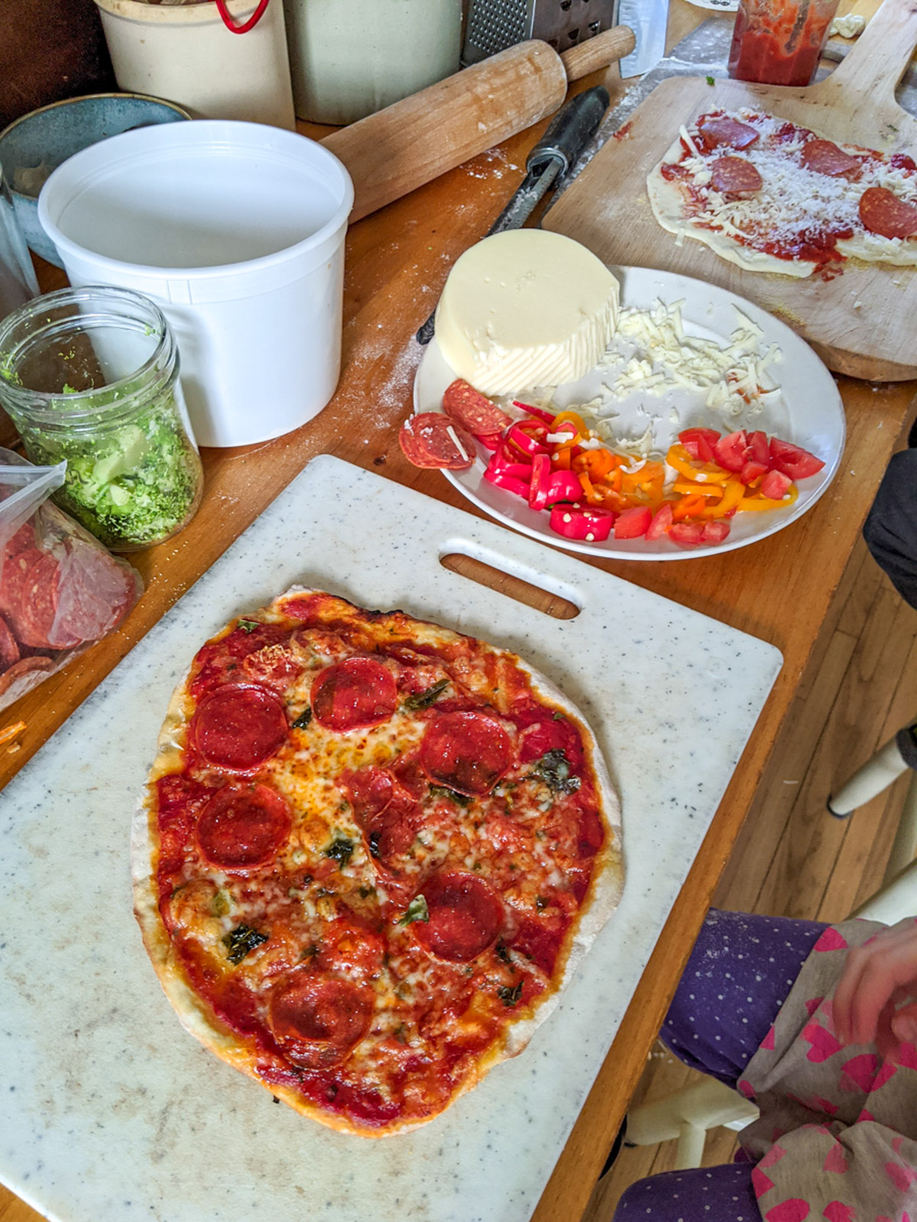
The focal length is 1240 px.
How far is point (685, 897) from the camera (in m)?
0.592
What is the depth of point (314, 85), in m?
0.916
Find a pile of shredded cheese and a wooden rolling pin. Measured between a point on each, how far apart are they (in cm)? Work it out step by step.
Pile of shredded cheese: at (692, 360), depth ≈ 77.9 cm
Wooden rolling pin: at (464, 116), depth ≈ 89.5 cm
Offset in the image plane ≈ 24.6 cm
Depth offset = 89.5 - 77.9 = 11.6 cm
Straight-line distance = √(offset in the image plane² + depth offset²) = √(24.6² + 11.6²) = 27.2 cm
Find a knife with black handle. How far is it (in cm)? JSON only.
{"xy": [547, 165], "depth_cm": 88.5}
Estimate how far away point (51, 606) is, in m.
0.608
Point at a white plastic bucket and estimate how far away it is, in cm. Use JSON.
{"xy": [219, 260], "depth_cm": 70.3}
